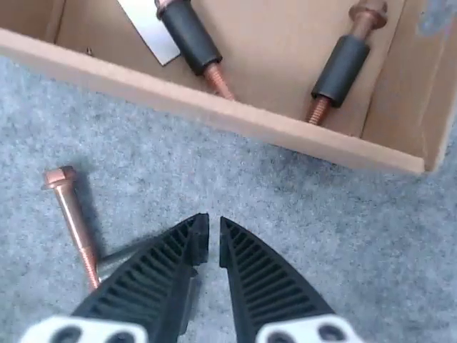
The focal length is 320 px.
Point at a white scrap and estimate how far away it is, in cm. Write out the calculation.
Pixel: (148, 26)
Edge pixels: (139, 33), (159, 20)
Apparent span = √((159 - 139)² + (33 - 20)²) = 24 px
Actual span ≈ 1.4 cm
Distance = focal length × actual span / apparent span = 320 × 1.4 / 24 = 18.7 cm
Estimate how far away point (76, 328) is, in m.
0.07
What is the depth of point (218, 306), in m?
0.19
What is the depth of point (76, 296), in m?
0.19
